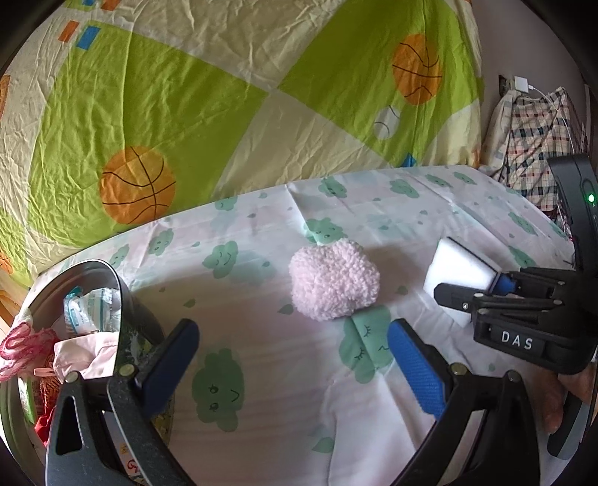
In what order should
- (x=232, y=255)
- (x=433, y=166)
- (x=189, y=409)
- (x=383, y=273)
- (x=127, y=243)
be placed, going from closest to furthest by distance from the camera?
(x=189, y=409)
(x=383, y=273)
(x=232, y=255)
(x=127, y=243)
(x=433, y=166)

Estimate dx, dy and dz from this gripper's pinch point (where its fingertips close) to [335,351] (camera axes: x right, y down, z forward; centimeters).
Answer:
(3.2, 3.7, 2.8)

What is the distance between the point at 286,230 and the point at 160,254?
0.602 ft

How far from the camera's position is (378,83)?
0.980 ft

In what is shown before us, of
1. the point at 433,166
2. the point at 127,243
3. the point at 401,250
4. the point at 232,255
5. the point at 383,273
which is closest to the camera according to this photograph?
the point at 383,273

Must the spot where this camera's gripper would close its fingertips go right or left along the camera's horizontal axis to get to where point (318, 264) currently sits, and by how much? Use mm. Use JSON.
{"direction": "right", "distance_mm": 21}

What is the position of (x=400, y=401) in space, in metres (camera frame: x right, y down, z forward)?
(0.073, 0.098, 0.119)

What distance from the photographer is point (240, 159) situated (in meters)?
0.344

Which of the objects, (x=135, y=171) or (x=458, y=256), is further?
(x=135, y=171)

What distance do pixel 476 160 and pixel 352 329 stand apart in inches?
21.77

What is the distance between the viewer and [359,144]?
375 mm

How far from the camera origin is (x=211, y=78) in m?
0.230

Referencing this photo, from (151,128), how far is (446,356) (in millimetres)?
430

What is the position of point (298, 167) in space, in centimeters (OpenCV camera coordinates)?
(1.1, -15.7, 38.6)

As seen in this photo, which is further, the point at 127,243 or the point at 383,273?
the point at 127,243

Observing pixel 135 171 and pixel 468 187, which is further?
pixel 468 187

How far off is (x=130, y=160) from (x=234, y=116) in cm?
17.6

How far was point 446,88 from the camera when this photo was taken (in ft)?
0.984

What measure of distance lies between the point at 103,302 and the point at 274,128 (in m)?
0.332

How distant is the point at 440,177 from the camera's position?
1.214 feet

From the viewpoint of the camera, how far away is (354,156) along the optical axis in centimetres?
38.8

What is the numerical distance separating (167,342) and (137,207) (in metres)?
0.345

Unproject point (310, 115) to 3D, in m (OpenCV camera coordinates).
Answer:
(0.030, -0.231, 0.325)

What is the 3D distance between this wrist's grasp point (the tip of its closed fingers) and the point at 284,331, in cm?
5.6

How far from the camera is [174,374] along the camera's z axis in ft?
0.253

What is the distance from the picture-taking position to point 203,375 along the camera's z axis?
0.502 ft

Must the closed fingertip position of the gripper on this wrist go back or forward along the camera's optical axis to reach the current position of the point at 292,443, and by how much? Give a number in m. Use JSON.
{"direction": "back", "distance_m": 0.021}
